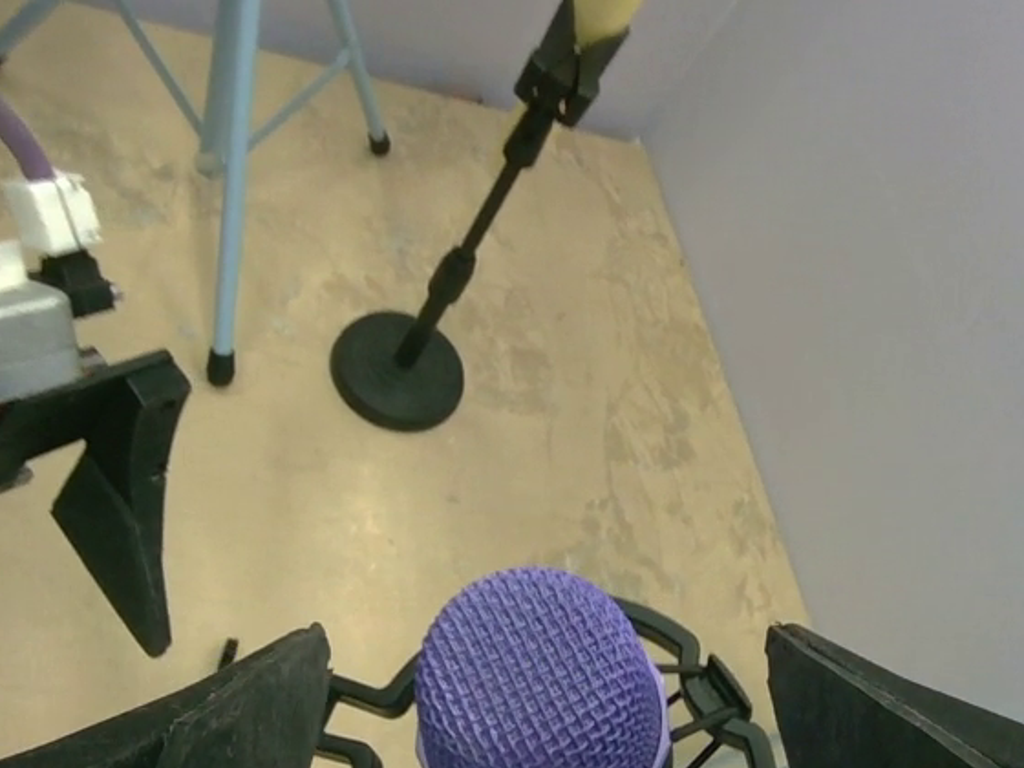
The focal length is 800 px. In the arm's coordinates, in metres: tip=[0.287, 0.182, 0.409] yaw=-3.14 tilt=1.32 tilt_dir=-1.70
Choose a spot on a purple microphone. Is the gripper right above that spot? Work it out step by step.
Purple microphone: at (542, 714)
Going straight down, the gripper lands at: (546, 643)
Error right in the picture: about -0.004 m
Error up in the picture: about -0.014 m
Picture right, in the arm's axes = (cos(yaw), sin(yaw)) = (cos(-3.14), sin(-3.14)) = (-1.000, -0.002)
Picture up, in the arm's axes = (-sin(yaw), cos(yaw)) = (0.002, -1.000)
Move = error right * picture right + error up * picture up = -0.004 * (-1.000, -0.002) + (-0.014) * (0.002, -1.000) = (0.004, 0.014) m
Goal = tip + move = (0.287, 0.182) + (0.004, 0.014) = (0.291, 0.196) m
Distance to move = sqrt(0.004^2 + 0.014^2) = 0.015 m
Lined up (within 0.02 m)? 0.015 < 0.02, so yes
